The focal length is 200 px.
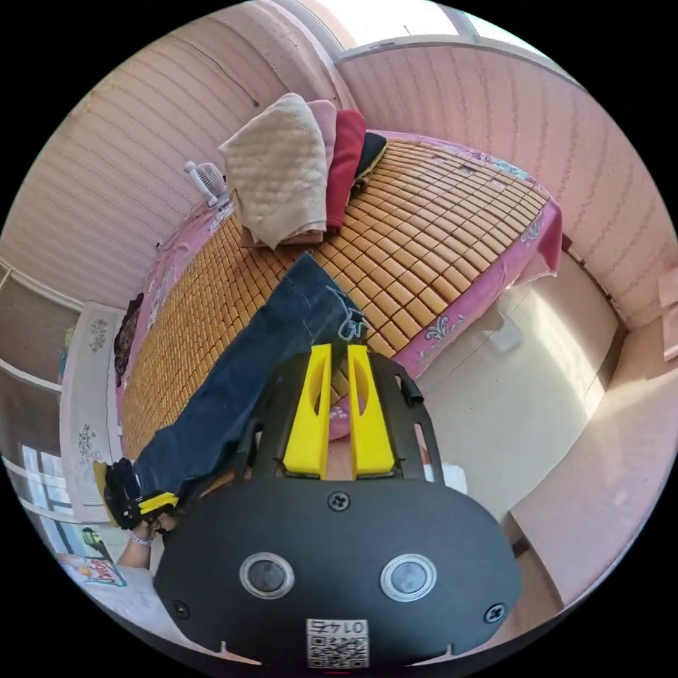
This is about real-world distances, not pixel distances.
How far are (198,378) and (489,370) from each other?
0.78 meters

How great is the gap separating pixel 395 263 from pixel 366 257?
0.144ft

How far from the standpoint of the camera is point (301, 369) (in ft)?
0.32

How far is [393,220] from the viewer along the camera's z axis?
0.26 m

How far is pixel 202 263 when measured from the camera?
0.50m

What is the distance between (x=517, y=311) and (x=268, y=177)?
776 mm

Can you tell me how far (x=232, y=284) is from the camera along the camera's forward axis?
1.229 ft

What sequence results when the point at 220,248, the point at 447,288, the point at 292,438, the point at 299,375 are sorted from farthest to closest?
1. the point at 220,248
2. the point at 447,288
3. the point at 299,375
4. the point at 292,438

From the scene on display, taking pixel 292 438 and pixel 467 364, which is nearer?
pixel 292 438

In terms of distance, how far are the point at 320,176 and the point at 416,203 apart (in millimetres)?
150

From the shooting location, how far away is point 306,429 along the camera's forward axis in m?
0.07

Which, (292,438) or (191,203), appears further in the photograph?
(191,203)

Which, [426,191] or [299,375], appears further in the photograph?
[426,191]

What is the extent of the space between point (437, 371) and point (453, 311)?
16.61 inches

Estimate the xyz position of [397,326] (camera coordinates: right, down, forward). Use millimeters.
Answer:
(62, -22, 218)

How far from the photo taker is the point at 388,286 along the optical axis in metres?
0.23

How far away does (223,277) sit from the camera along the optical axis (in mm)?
407

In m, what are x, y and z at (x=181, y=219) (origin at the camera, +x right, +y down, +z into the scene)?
(-1.125, -0.891, 0.947)

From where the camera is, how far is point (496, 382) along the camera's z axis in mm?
498

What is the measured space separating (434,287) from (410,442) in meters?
0.20

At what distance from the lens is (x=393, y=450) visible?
63 millimetres

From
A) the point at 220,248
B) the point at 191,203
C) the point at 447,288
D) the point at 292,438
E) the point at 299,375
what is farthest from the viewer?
the point at 191,203

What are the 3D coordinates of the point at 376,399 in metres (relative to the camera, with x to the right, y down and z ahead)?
(0.014, 0.022, 0.081)
